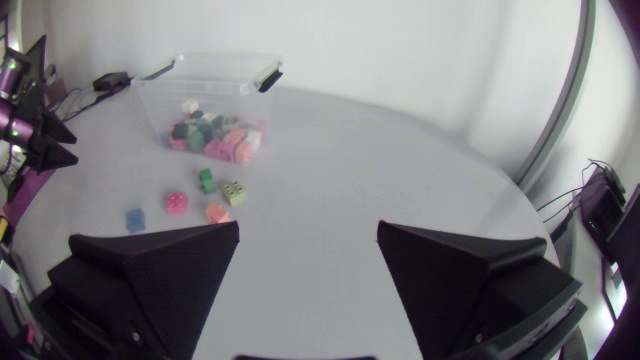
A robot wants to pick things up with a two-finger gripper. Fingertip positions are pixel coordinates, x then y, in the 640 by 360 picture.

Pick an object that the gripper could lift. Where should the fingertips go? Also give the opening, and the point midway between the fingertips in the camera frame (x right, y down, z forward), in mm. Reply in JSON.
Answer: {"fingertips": [[164, 208], [192, 204]], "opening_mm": 53, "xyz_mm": [-224, 64, 335]}

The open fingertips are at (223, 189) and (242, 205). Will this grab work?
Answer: Yes

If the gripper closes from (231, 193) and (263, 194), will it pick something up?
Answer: No

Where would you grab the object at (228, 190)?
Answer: [[218, 195], [250, 196]]

